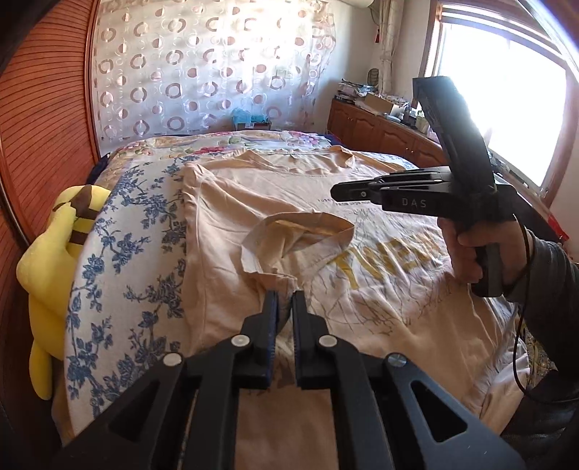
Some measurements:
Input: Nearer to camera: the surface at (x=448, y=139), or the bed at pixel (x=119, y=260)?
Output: the surface at (x=448, y=139)
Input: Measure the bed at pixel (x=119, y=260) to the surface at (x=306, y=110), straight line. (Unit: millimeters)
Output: about 2253 mm
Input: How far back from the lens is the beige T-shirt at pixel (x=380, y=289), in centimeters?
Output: about 19.0 cm
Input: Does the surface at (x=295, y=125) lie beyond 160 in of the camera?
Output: nope
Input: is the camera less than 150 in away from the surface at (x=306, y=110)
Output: yep
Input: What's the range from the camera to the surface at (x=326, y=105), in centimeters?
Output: about 200.4 cm
